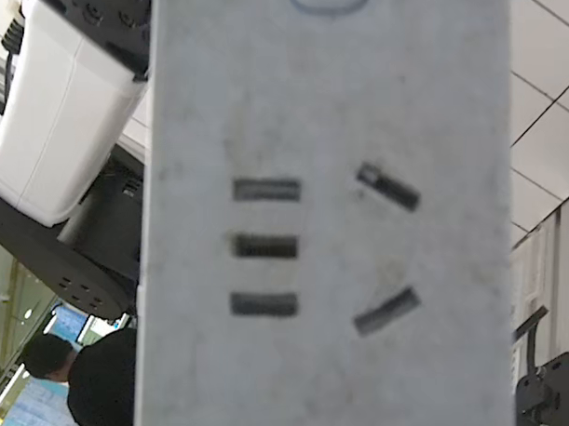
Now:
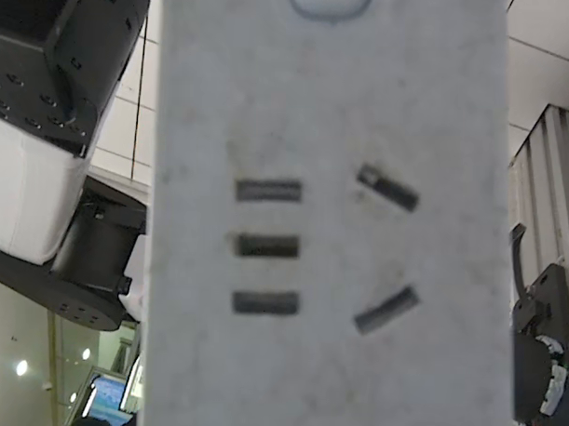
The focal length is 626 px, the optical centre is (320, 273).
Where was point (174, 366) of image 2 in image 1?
moved
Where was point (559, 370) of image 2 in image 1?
out of view
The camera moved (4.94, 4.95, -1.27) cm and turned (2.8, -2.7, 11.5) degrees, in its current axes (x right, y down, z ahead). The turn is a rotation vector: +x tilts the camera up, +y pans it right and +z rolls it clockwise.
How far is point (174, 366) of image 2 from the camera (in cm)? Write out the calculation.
Match in image 1: it moved, so can't triangulate
Depth by eye ≈ 7.3 cm
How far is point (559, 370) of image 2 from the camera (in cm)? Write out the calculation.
Match in image 1: out of view, so can't triangulate
Depth by eye ≈ 45.6 cm
